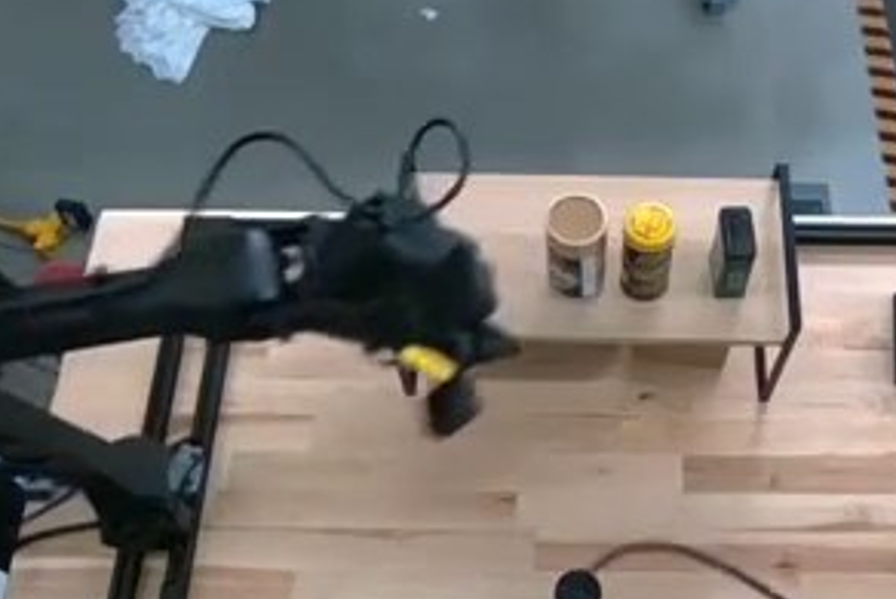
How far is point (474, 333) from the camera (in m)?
0.81
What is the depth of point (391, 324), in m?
0.76
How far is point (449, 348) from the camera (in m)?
0.80
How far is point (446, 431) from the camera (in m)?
0.79
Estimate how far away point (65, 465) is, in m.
0.83
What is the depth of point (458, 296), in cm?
75.1
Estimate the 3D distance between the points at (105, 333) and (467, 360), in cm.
27.1
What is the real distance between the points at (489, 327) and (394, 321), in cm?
10.9
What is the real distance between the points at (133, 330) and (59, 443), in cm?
19.7
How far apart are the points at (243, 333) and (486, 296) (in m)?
0.18
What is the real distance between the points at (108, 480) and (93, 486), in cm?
1.6
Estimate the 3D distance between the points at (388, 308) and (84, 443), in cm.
31.6
